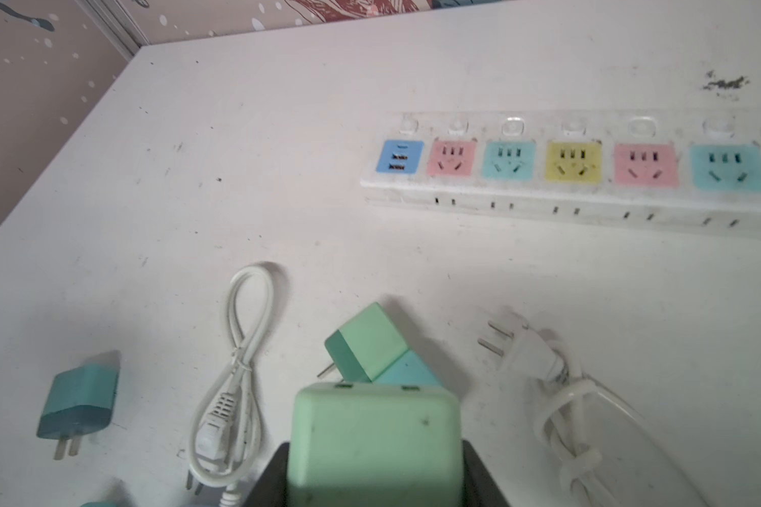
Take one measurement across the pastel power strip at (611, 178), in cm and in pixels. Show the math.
Real size ≈ 8.0 cm
Opposite edges: (610, 223), (614, 110)
Size in the image = √((614 - 610)² + (223 - 110)²) = 113 px
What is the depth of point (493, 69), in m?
0.343
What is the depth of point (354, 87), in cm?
38.7
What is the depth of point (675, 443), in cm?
18.1
